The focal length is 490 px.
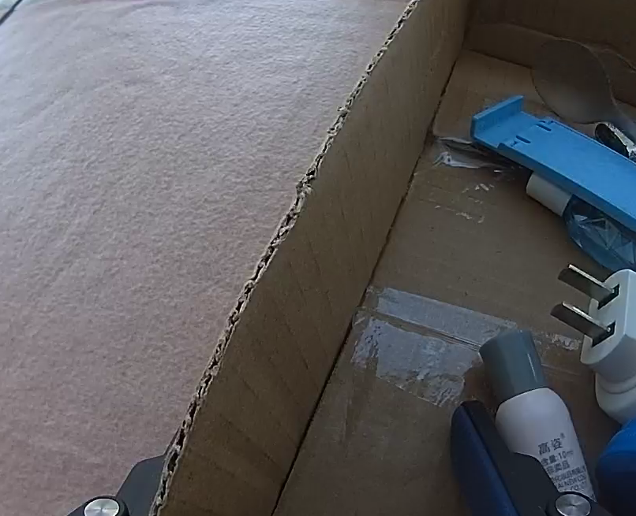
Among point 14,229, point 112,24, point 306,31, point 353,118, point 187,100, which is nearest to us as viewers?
point 353,118

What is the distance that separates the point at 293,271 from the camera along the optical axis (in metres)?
0.097

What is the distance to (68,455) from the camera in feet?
0.414

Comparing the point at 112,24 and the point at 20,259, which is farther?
the point at 112,24

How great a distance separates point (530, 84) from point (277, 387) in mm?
190

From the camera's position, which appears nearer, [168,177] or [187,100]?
[168,177]

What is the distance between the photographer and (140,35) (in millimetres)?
259

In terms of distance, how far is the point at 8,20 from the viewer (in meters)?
0.310

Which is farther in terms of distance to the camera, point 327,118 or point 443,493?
point 327,118

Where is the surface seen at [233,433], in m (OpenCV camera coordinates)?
(-0.016, 0.032, 0.084)

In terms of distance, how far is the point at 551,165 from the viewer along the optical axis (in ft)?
0.507

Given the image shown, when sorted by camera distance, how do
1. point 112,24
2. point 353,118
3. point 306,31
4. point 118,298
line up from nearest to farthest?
point 353,118, point 118,298, point 306,31, point 112,24

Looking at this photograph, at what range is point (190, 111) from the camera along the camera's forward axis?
0.689 feet

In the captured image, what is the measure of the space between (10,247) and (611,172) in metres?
0.235

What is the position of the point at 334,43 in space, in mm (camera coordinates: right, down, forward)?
(8, -112, 237)

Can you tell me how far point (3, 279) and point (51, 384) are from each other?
56 mm

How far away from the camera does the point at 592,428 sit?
11.8 centimetres

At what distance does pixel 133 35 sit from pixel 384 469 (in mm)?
271

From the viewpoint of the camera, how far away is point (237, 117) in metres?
0.205

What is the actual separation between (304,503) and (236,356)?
0.187 ft

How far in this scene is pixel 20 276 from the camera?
0.165 meters

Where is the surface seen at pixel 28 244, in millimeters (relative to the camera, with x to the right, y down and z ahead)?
(-118, -7, 173)

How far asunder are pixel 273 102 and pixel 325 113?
2.5 centimetres
